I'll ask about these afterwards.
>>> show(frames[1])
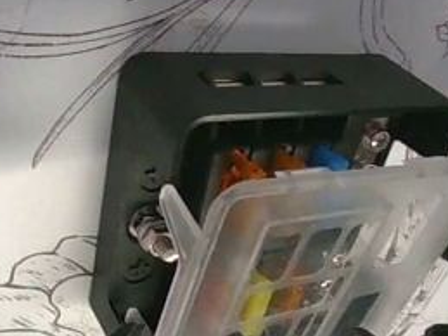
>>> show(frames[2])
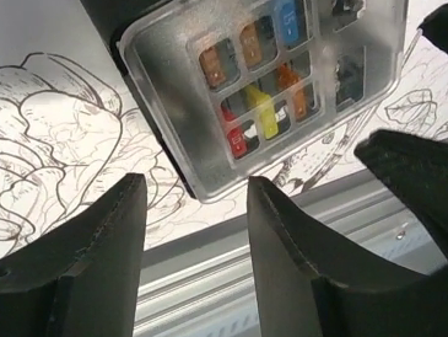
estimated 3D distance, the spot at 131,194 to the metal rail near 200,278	19 centimeters
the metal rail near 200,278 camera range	30 centimeters
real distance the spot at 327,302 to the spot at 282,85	10 centimeters
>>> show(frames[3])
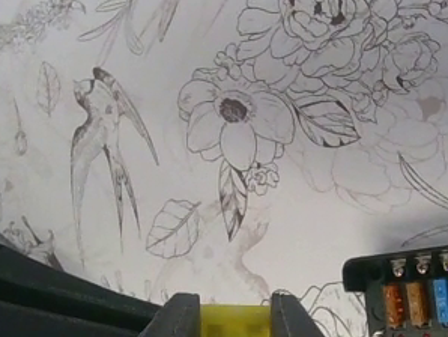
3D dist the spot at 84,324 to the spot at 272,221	22 centimeters
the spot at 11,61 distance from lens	56 centimeters
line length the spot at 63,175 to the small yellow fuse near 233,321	38 centimeters
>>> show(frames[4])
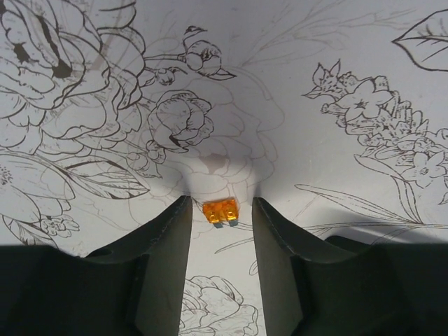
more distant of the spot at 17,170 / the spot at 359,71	The spot at 17,170
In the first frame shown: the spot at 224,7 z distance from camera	17 centimeters
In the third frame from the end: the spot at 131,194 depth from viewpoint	12 centimeters
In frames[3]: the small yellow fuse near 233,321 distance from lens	15 centimeters
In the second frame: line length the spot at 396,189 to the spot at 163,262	16 centimeters
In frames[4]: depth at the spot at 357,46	11 centimeters
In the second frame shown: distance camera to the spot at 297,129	17 centimeters
